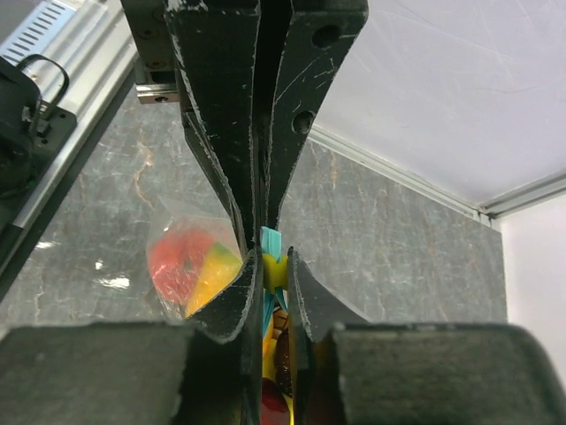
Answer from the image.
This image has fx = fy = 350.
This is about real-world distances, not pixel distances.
Prompt: What's the straight distance from the point at (343, 49) over to the point at (297, 128)?
Response: ~33 millimetres

Prompt: what depth is the point at (132, 143) at
Response: Approximately 442 millimetres.

Prompt: Looking at this photo, is the point at (340, 286) or the point at (248, 143) farther from where the picture was taken?
Response: The farther one is the point at (340, 286).

Prompt: What's the distance from my viewpoint to the point at (472, 159)?
Response: Its depth is about 625 millimetres.

Prompt: Which one's further back, the point at (343, 49) or the point at (297, 128)?
Response: the point at (297, 128)

Prompt: At what distance from the camera does the point at (401, 129) appear?
Response: Somewhere near 604 millimetres.

Prompt: what is distance between the point at (472, 159) and the point at (248, 143)
Response: Straight line: 626 millimetres.

